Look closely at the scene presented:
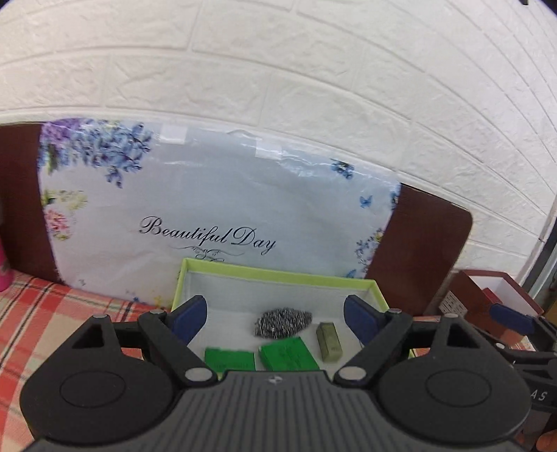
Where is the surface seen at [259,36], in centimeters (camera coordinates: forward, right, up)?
(23.5, -2.0, 21.3)

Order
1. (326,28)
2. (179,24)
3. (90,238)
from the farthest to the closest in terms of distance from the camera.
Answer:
(90,238)
(326,28)
(179,24)

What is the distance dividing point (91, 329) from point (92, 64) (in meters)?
0.31

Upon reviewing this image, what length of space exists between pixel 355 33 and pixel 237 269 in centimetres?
33.9

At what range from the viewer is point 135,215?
0.28 meters

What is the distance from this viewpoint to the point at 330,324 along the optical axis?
0.36m

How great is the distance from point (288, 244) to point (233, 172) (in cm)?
11.7

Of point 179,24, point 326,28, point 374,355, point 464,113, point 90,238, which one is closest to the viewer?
point 374,355

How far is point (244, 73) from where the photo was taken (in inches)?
10.01

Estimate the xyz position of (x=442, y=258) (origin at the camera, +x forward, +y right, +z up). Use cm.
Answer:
(40.9, 30.2, -5.7)

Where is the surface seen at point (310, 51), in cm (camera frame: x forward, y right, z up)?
(25.1, 3.7, 20.3)

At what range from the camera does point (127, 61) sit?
0.716 ft

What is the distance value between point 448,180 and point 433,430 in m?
0.43

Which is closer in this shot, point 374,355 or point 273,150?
point 374,355

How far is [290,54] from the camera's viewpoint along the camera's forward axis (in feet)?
0.82

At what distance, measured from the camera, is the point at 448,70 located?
0.27 m

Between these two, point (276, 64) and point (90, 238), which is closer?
point (276, 64)

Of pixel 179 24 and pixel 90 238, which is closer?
pixel 179 24

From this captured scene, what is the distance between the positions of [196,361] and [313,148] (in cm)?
28.6

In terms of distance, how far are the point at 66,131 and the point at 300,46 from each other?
295mm

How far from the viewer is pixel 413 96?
29.1 centimetres

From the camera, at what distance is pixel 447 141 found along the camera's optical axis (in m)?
0.33

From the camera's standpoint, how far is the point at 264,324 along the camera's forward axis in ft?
1.11
